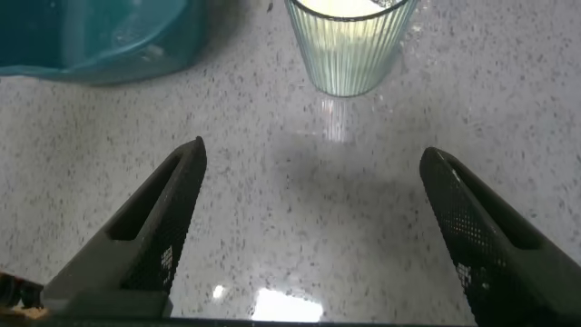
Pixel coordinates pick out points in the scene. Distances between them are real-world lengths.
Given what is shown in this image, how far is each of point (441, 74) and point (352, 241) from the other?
157 mm

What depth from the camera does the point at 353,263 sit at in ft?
0.737

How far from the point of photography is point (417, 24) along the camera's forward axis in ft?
0.846

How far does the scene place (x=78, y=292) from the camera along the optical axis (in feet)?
0.201

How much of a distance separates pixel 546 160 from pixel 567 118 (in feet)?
0.124

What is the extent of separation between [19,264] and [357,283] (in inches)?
11.88

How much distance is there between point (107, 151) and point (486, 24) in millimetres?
358

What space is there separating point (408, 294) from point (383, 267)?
0.025 metres

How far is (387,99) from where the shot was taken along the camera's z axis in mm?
248

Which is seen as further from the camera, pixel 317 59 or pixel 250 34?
pixel 250 34

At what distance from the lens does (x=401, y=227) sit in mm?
225

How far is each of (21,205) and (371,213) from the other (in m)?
0.326

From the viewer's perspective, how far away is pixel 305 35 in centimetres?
17.8

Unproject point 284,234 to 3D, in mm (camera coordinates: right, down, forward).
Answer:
(-3, 55, 237)

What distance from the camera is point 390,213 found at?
0.749ft

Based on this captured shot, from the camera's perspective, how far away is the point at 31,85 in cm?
31.0

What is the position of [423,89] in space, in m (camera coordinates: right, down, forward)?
(0.113, -0.064, 0.245)

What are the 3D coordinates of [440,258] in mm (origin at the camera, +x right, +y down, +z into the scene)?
(113, 68, 216)

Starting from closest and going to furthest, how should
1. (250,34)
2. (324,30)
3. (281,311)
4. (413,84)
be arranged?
1. (324,30)
2. (281,311)
3. (413,84)
4. (250,34)

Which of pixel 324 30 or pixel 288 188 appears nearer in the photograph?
pixel 324 30

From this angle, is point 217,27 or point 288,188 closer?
point 288,188

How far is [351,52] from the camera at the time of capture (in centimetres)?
17.6

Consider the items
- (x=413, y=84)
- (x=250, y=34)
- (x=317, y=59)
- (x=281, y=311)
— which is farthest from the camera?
(x=250, y=34)
